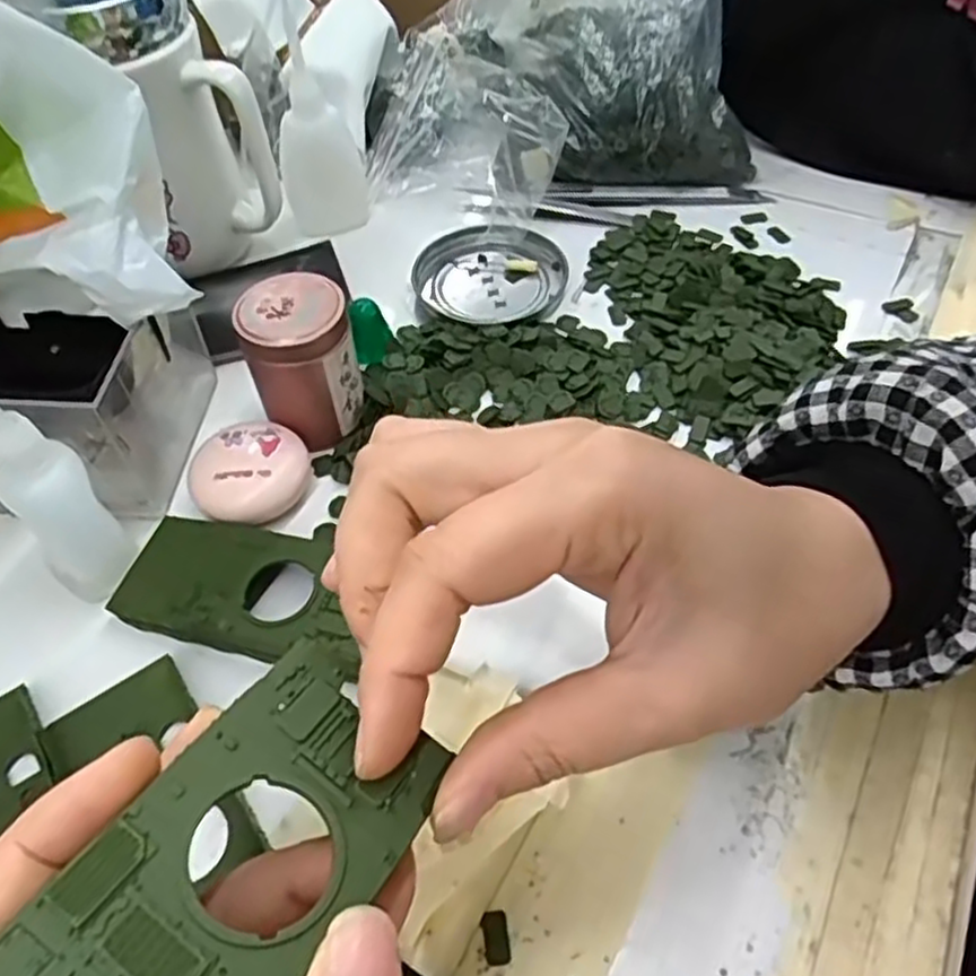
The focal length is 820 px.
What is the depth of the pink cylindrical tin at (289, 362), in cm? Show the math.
Edge pixels: (273, 275), (333, 446)
Real size ~ 7.7 cm
Size in the image = sqrt((333 - 273)**2 + (446 - 275)**2) = 181 px
Depth = focal length * real size / size in the image = 820 * 7.7 / 181 = 34.9 cm
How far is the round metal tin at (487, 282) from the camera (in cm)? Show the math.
Edge pixels: (410, 275), (568, 275)
Real size ~ 8.3 cm
Size in the image = 568 - 410 = 158 px
Depth = focal length * real size / size in the image = 820 * 8.3 / 158 = 43.1 cm
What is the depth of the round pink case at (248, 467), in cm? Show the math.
Edge pixels: (187, 475), (311, 475)
Real size ~ 5.2 cm
Size in the image = 311 - 187 = 124 px
Depth = focal length * real size / size in the image = 820 * 5.2 / 124 = 34.4 cm
